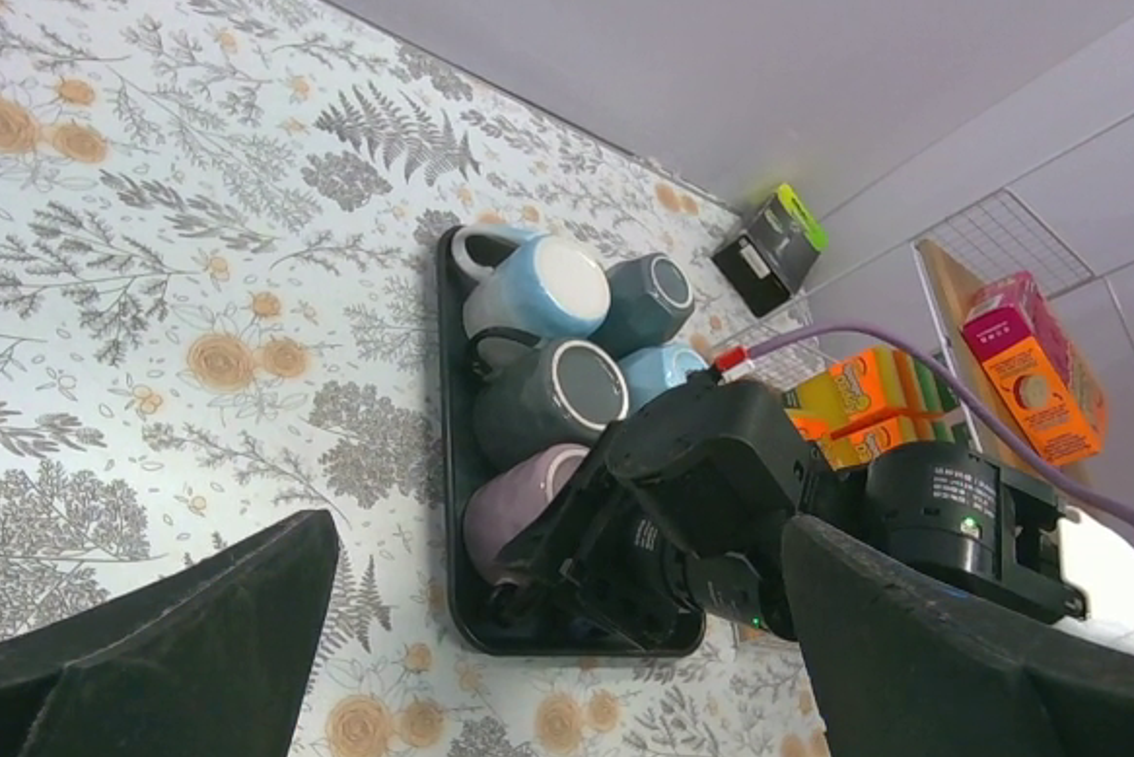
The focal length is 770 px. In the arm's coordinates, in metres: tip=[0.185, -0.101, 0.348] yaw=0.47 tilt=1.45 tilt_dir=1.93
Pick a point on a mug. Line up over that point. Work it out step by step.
Mug: pixel (508, 503)
Spot straight below the gripper: (131, 741)
Gap right in the image ≈ 0.171 m
Gap up in the image ≈ 0.158 m
Image right, in the arm's axes = (cos(yaw), sin(yaw)) = (cos(0.47), sin(0.47)) = (0.892, 0.453)
Image up, in the arm's axes = (-sin(yaw), cos(yaw)) = (-0.453, 0.892)
Move = gap right · image right + gap up · image up = 0.171 · (0.892, 0.453) + 0.158 · (-0.453, 0.892) = (0.081, 0.218) m
Goal = tip + move = (0.185, -0.101) + (0.081, 0.218) = (0.266, 0.117) m
Length of the move = √(0.081² + 0.218²) = 0.233 m
Already lined up (within 0.02 m)? 0.233 ≥ 0.02, so no
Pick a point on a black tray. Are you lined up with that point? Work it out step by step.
Black tray: pixel (551, 629)
Spot straight below the gripper: (131, 741)
Gap right in the image ≈ 0.250 m
Gap up in the image ≈ 0.102 m
Image right, in the arm's axes = (cos(yaw), sin(yaw)) = (cos(0.47), sin(0.47)) = (0.892, 0.453)
Image up, in the arm's axes = (-sin(yaw), cos(yaw)) = (-0.453, 0.892)
Move = gap right · image right + gap up · image up = 0.250 · (0.892, 0.453) + 0.102 · (-0.453, 0.892) = (0.177, 0.204) m
Goal = tip + move = (0.185, -0.101) + (0.177, 0.204) = (0.362, 0.103) m
Length of the move = √(0.177² + 0.204²) = 0.270 m
Lined up (within 0.02 m)? 0.270 ≥ 0.02, so no
